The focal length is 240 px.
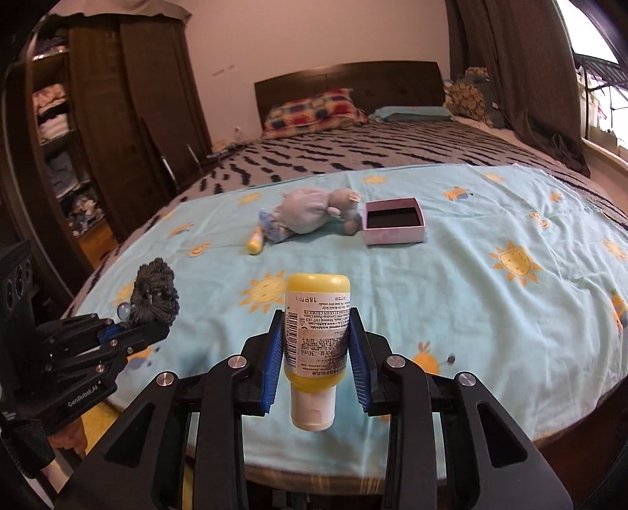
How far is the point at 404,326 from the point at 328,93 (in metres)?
1.73

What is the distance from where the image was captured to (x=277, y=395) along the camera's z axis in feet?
0.54

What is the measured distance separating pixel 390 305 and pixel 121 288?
0.45 metres

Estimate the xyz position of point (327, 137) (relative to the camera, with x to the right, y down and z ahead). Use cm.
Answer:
(7.6, -63.5, 115.6)

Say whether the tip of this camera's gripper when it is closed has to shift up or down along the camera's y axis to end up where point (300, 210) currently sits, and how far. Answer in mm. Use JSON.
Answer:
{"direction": "up", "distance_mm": 101}

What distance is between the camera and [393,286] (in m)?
0.23

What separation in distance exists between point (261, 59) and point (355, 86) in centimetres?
80.3

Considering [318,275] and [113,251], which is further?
[113,251]

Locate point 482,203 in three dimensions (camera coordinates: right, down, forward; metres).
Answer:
(0.281, -0.091, 0.321)

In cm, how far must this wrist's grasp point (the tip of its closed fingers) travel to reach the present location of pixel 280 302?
12.3

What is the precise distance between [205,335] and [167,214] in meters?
0.56

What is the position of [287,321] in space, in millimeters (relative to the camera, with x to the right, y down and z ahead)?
(-12, 28, 106)

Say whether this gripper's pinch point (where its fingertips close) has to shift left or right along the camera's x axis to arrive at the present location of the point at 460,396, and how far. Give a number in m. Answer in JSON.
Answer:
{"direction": "right", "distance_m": 0.045}

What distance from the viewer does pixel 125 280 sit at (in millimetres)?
365

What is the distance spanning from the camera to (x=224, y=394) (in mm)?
62

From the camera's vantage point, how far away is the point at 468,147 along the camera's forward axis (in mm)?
675

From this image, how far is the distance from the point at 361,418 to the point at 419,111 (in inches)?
66.16

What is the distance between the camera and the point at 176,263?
1.187 feet

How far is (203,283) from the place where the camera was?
0.30 metres

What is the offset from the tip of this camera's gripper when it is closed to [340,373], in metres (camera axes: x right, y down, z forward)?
(0.012, 0.017, -0.026)

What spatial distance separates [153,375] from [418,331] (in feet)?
0.86

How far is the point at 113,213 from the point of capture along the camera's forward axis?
3.336 feet

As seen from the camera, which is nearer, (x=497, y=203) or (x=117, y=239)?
(x=497, y=203)

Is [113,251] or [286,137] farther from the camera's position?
[286,137]

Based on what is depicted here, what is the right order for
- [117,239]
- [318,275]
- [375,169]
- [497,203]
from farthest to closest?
[117,239]
[375,169]
[497,203]
[318,275]

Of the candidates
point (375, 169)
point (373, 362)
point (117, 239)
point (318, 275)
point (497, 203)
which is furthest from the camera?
point (117, 239)

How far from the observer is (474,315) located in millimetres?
167
